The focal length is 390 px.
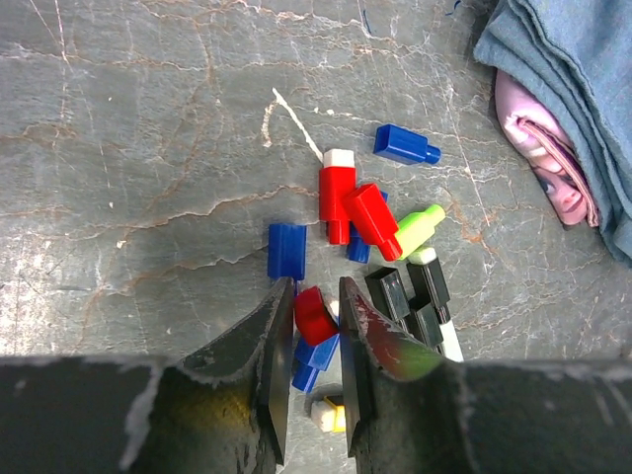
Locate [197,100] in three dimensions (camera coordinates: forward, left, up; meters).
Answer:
(0.148, 0.048, 0.053)

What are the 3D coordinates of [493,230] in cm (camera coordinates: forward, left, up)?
(22.5, -10.0, 0.3)

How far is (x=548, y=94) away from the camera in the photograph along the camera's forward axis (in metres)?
0.200

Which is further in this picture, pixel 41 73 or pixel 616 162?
pixel 616 162

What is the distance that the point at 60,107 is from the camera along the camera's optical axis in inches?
5.05

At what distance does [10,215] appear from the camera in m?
0.123

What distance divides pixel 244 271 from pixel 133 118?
0.070 m

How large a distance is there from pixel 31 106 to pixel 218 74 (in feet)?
0.211

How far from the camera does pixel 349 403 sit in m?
0.108

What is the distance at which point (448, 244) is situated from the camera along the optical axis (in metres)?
0.209

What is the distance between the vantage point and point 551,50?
18.6 cm

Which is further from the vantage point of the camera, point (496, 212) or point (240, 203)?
point (496, 212)

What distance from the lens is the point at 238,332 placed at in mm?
93

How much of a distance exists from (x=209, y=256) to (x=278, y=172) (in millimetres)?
45

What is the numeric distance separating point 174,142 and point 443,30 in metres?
0.154

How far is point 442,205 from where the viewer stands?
0.206 meters

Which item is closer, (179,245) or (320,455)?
(179,245)

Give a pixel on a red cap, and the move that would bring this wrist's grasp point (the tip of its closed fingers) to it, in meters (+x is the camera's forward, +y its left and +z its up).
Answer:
(314, 314), offset (-0.010, 0.000, -0.009)
